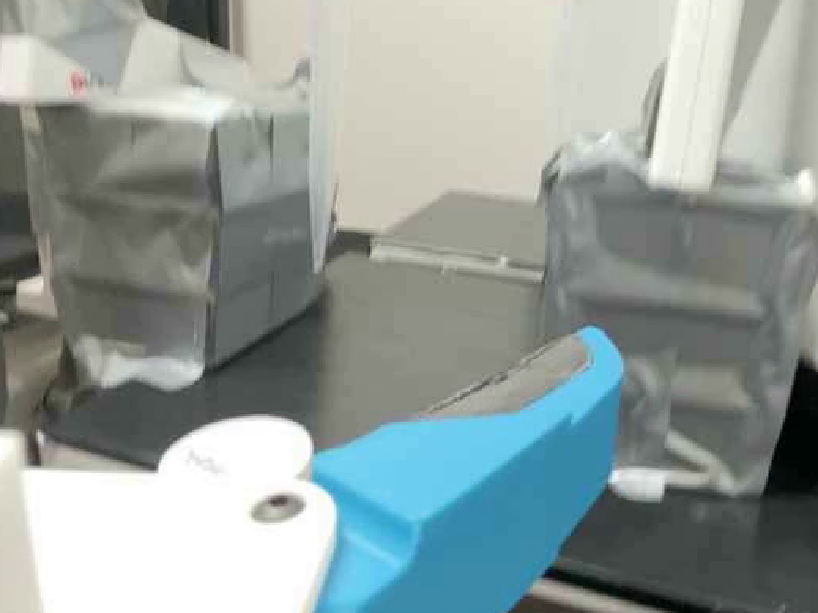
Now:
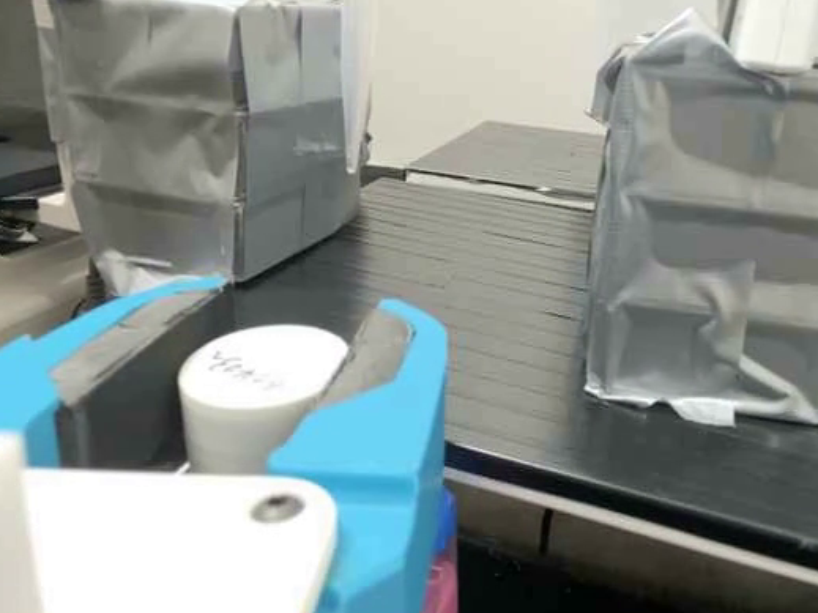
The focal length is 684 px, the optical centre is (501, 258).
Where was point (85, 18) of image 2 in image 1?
[71, 123]
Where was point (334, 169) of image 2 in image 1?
[302, 253]
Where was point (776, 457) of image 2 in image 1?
[701, 529]
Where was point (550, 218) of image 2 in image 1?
[505, 293]
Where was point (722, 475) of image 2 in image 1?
[650, 544]
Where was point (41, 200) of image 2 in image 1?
[19, 286]
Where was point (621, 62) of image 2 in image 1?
[556, 174]
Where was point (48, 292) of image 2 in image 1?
[21, 375]
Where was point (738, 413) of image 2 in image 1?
[667, 488]
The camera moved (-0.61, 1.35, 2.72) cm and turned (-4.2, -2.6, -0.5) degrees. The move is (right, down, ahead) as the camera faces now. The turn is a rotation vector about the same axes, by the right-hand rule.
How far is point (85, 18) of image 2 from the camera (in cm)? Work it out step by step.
Match in image 1: (71, 123)
Lens distortion: small
With the camera's turn undone = (71, 123) rotated by (4.2, 2.6, 0.5) degrees = (108, 71)
Shift in y = 71 - 18 = 53 px
Pixels from centre = 71 - 258 = -187 px
Depth = (focal length * move down - pixels from centre * move ahead) / shift = (684 * 1.35 - (-187) * 2.72) / 53 = (923.4 - (-508.64)) / 53 = 1432.04 / 53 = 27.0 cm
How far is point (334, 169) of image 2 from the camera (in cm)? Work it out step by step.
Match in image 1: (302, 253)
Lens distortion: small
With the camera's turn undone = (302, 253) rotated by (4.2, 2.6, 0.5) degrees = (335, 202)
Shift in y = 202 - 169 = 33 px
Pixels from centre = 202 - 258 = -56 px
Depth = (focal length * move down - pixels from centre * move ahead) / shift = (684 * 1.35 - (-56) * 2.72) / 33 = (923.4 - (-152.32)) / 33 = 1075.72 / 33 = 32.6 cm
